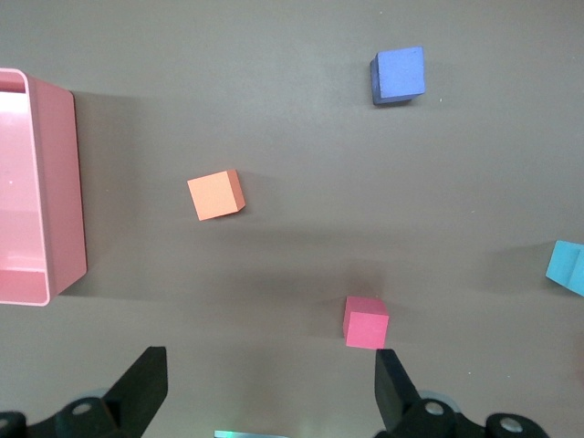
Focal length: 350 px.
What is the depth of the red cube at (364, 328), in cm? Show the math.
True size ≈ 8.1 cm
Edge pixels: (363, 348), (368, 297)
Size in pixels = √((368 − 363)² + (348 − 297)²) = 51 px
Depth = focal length × true size ÷ size in pixels = 350 × 8.1 ÷ 51 = 55.6 cm
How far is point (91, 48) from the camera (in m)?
0.528
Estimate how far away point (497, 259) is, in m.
0.569
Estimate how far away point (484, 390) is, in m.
0.619
